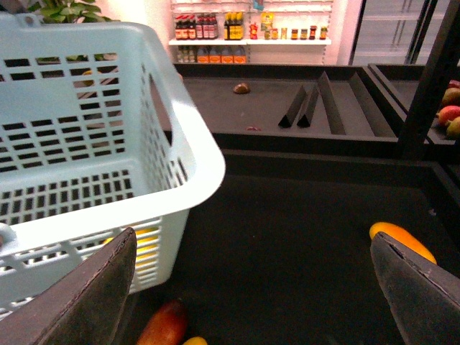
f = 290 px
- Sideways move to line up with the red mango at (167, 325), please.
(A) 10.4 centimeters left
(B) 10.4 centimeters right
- (A)
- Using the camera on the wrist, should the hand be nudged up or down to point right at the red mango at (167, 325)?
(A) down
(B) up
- (A)
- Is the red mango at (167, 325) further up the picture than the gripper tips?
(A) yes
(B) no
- (B)
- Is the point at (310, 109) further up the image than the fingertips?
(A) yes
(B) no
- (A)
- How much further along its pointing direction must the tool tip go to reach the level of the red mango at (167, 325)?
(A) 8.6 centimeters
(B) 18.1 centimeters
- (B)
